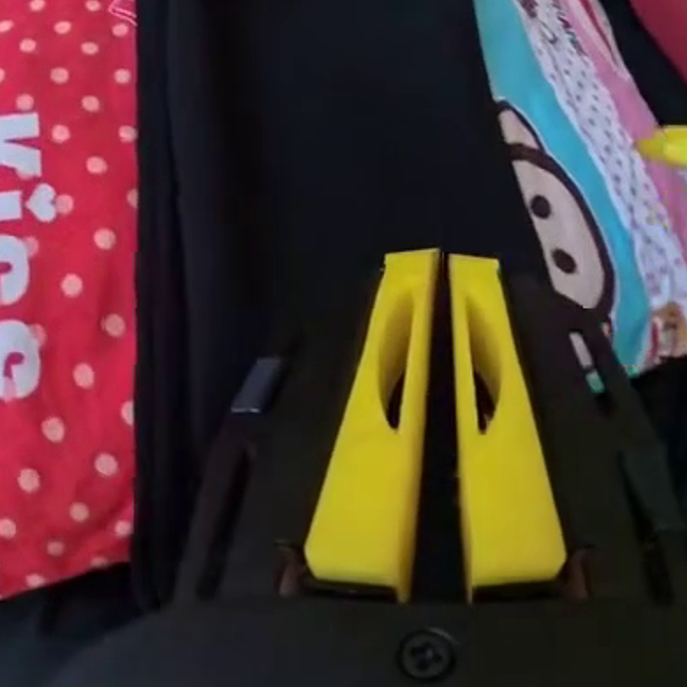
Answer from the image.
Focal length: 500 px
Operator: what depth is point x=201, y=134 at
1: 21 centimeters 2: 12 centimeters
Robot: 1: 21 centimeters
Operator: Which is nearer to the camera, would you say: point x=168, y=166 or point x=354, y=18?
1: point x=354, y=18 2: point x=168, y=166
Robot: 2: point x=168, y=166
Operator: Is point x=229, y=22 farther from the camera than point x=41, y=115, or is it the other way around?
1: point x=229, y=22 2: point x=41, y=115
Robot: 1: point x=229, y=22
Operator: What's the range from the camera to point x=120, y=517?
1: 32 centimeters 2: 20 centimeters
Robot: 2: 20 centimeters
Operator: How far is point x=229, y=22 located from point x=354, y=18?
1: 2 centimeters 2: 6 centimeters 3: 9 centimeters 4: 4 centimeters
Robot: 3: 9 centimeters
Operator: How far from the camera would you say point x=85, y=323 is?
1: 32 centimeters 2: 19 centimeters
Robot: 2: 19 centimeters
